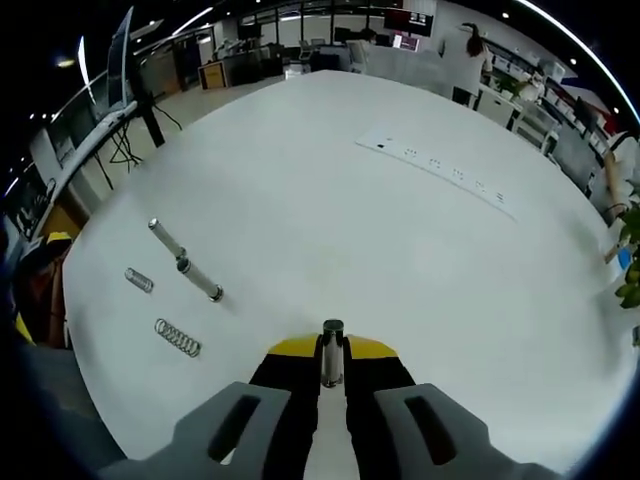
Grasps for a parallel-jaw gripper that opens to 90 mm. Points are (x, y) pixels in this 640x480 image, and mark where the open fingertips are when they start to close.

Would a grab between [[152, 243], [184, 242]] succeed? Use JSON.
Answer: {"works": true}

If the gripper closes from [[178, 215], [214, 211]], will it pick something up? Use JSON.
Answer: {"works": false, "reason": "misses"}

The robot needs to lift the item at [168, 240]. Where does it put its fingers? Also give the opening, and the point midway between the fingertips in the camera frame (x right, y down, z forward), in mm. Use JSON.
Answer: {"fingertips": [[161, 258], [174, 226]], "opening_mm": 39, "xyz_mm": [-163, -3, 171]}

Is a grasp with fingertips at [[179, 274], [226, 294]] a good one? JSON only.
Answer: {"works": true}

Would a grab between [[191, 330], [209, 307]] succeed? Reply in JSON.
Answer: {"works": false, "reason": "misses"}

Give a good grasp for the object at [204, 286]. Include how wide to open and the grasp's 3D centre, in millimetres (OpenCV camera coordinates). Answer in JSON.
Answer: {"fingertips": [[181, 290], [223, 271]], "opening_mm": 43, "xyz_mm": [-103, 30, 150]}

